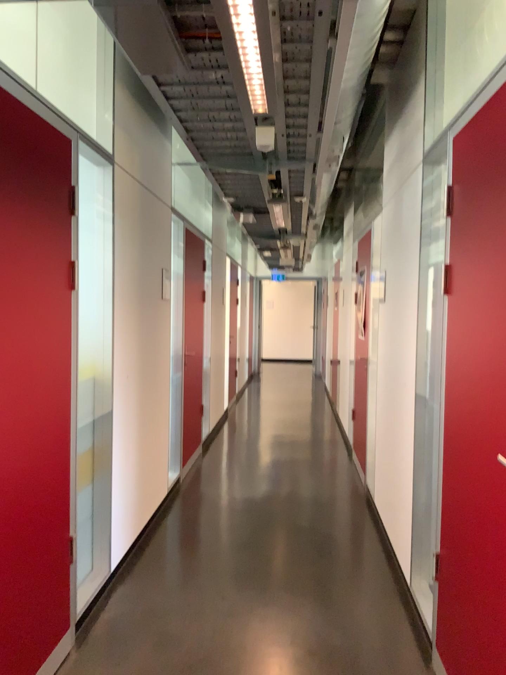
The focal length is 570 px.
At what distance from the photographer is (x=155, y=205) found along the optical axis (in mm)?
3686

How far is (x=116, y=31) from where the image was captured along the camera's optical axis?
5.54 feet

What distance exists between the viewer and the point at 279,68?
6.86 feet

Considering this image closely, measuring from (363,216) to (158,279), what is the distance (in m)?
1.76

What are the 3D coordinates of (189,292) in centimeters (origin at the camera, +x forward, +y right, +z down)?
(475, -54, -36)

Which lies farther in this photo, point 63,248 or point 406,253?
point 406,253

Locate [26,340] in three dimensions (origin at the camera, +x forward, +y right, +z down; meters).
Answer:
(2.07, -0.83, 0.02)

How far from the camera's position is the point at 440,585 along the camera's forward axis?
214cm

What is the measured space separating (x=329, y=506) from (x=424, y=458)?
6.75 feet

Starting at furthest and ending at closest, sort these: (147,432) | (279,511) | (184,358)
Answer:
(184,358)
(279,511)
(147,432)

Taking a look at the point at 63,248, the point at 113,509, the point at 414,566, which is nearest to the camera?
the point at 63,248

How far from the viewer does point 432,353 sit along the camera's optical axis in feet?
7.93

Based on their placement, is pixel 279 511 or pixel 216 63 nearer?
pixel 216 63

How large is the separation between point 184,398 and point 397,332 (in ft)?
6.46

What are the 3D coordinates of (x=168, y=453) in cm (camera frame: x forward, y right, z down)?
(431, -65, 90)

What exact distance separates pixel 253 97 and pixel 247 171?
185cm

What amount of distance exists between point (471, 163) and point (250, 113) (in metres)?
1.03

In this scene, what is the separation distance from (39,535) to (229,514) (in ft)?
7.10

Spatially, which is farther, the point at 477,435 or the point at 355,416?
the point at 355,416

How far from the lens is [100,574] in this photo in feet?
8.84

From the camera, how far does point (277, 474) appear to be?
490 centimetres

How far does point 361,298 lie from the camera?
185 inches

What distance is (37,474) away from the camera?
6.92ft
